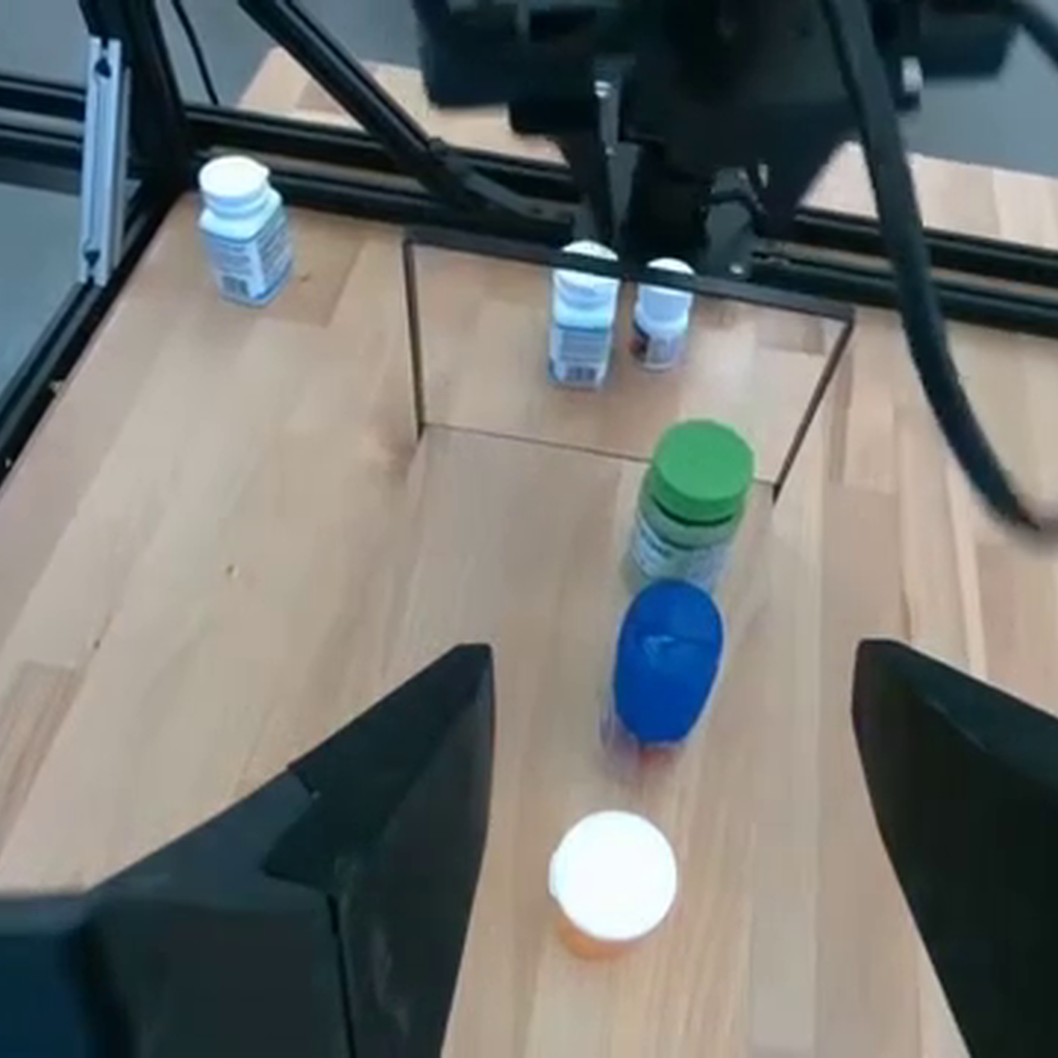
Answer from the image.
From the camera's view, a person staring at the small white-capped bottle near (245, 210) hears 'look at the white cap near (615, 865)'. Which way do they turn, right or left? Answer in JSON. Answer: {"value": "right"}
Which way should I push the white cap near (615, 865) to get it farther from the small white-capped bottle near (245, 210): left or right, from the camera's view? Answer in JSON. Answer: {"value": "right"}
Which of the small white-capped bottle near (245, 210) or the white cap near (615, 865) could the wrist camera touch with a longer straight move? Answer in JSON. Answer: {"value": "the small white-capped bottle"}
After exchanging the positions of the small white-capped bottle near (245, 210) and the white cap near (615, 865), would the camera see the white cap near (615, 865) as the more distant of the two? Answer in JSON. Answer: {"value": "yes"}
